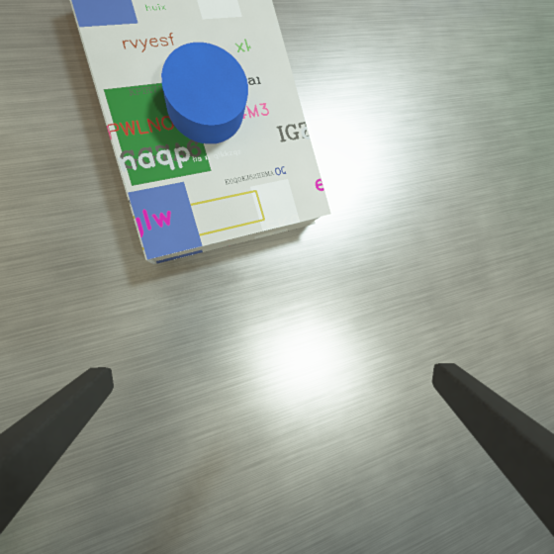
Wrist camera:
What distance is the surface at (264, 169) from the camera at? around 204 millimeters
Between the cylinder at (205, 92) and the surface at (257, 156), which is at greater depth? the surface at (257, 156)
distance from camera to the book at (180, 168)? around 191 millimeters
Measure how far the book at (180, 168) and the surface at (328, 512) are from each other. around 280 millimeters
